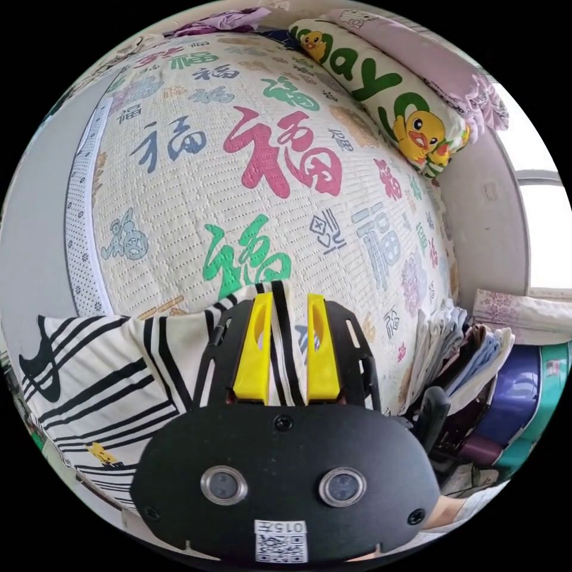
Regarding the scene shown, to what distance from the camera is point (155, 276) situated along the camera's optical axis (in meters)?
0.138

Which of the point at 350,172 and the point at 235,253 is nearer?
the point at 235,253

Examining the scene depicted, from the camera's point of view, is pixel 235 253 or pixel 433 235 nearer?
pixel 235 253

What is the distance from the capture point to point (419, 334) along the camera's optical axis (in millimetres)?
365

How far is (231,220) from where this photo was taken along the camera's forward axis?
169 millimetres

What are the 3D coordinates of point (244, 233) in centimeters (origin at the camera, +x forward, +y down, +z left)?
(17.5, -6.4, 4.8)

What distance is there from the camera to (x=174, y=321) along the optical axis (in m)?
0.144

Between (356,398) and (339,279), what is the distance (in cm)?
19.3

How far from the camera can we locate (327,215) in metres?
0.224

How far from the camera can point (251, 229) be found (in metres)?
0.178

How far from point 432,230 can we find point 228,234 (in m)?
0.687

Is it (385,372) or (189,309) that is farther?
(385,372)

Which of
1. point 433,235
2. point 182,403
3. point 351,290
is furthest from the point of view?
point 433,235

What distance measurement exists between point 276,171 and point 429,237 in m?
0.566

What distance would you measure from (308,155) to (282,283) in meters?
0.211

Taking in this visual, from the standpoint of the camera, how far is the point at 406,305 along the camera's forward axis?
1.079 ft

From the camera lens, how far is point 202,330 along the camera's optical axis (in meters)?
0.157

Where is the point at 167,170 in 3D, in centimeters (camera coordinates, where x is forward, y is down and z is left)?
(13.3, -14.3, 14.2)

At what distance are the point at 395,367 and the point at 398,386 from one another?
3.52 inches

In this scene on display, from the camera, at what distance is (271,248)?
189 mm

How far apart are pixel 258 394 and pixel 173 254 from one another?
15.7 cm

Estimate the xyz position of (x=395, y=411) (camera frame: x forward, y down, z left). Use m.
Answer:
(0.360, 0.356, -0.320)

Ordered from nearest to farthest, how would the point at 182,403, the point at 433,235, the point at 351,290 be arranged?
1. the point at 182,403
2. the point at 351,290
3. the point at 433,235
